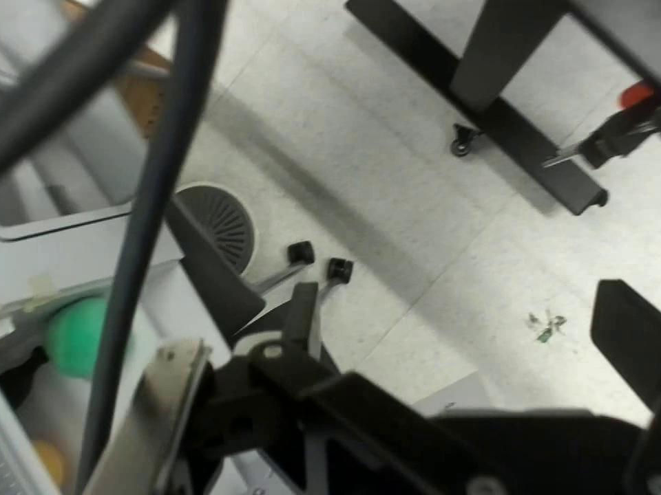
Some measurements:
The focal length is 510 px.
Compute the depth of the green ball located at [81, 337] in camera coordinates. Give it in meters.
0.418 meters
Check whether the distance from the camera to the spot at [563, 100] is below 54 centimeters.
no
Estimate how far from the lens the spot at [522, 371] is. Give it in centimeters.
106.0 centimeters
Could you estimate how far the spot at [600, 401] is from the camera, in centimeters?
104.1 centimeters
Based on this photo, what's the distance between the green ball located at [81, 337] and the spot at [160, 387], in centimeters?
35.4 centimeters
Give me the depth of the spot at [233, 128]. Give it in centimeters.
111.3 centimeters
